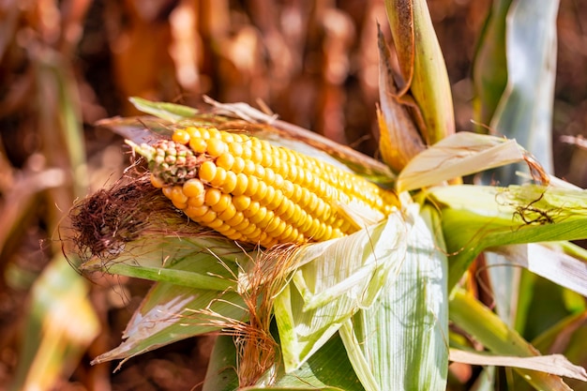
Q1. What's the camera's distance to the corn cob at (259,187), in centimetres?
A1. 44.0 cm

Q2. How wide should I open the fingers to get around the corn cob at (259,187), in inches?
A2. 2.1 in

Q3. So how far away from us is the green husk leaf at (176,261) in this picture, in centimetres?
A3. 48.1 cm

